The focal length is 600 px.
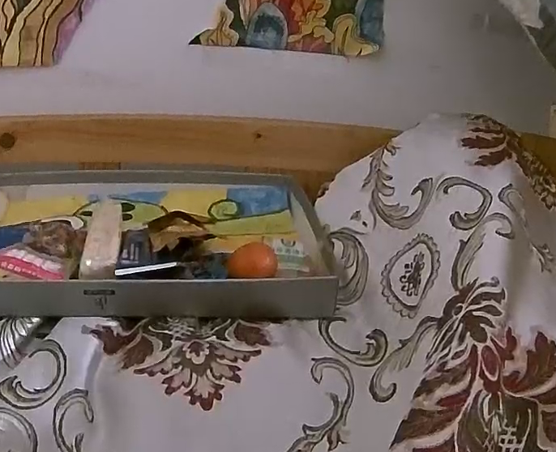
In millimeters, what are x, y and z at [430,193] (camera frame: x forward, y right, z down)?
(504, 130, -30)

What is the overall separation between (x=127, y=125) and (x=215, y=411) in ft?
1.24

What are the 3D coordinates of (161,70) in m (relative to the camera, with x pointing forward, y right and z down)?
(0.705, -0.132, -0.189)

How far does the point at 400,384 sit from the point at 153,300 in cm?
18.9

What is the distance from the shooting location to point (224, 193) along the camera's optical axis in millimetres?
661

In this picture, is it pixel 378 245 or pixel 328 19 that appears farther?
pixel 328 19

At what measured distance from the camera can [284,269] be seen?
0.47 metres

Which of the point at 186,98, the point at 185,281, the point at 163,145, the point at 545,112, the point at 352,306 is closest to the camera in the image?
the point at 185,281

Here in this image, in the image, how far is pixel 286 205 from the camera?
2.152 feet

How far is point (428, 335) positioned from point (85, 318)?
9.77 inches

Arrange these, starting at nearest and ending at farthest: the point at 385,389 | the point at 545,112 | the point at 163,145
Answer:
1. the point at 385,389
2. the point at 163,145
3. the point at 545,112

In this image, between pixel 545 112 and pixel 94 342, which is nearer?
pixel 94 342

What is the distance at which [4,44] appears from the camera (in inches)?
26.29

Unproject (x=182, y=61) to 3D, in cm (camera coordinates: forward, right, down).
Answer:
(70.6, -10.7, -20.0)

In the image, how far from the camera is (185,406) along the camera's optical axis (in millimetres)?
375

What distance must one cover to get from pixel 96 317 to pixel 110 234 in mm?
84

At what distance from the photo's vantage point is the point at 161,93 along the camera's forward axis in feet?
2.33

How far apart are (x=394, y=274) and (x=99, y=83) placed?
0.43m

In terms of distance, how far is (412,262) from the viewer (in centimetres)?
47.7

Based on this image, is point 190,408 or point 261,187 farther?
point 261,187

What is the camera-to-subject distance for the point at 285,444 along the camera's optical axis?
14.26 inches

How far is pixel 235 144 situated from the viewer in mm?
666

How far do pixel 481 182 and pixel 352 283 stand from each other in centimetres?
13.7
